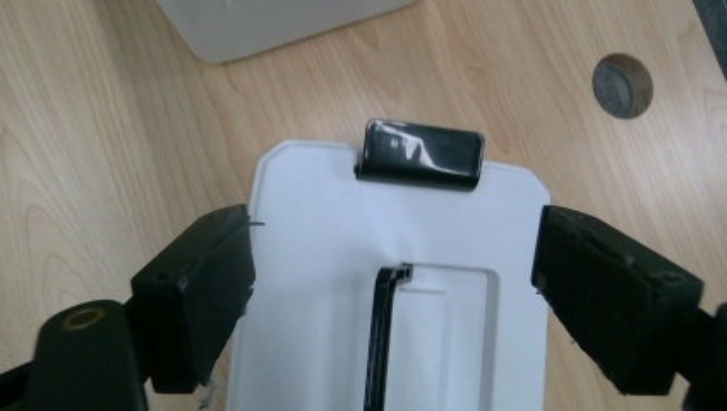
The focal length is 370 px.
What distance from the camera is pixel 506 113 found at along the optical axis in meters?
0.25

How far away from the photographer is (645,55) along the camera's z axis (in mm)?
273

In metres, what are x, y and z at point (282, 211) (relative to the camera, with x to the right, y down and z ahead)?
(-0.043, 0.003, 0.201)

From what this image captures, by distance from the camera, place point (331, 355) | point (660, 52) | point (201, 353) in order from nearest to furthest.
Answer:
1. point (201, 353)
2. point (331, 355)
3. point (660, 52)

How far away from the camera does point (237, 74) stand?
23.0 cm

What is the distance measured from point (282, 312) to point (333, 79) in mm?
145

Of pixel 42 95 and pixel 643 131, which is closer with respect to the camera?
pixel 42 95

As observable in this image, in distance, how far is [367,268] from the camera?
0.20m

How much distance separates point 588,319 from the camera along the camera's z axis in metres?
0.08

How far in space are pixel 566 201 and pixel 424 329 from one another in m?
0.14

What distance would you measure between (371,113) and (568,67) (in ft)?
0.48

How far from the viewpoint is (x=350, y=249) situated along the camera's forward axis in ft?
0.67

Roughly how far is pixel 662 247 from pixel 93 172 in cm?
37.6

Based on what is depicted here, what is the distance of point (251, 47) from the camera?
0.735 ft

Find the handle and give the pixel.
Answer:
(383, 334)

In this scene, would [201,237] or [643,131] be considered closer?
[201,237]

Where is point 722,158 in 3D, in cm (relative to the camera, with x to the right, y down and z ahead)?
(26.8, -3.5, 27.6)

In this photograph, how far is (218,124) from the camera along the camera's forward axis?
226 mm

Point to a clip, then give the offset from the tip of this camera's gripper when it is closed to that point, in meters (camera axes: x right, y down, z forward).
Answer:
(420,153), offset (0.022, -0.034, 0.087)
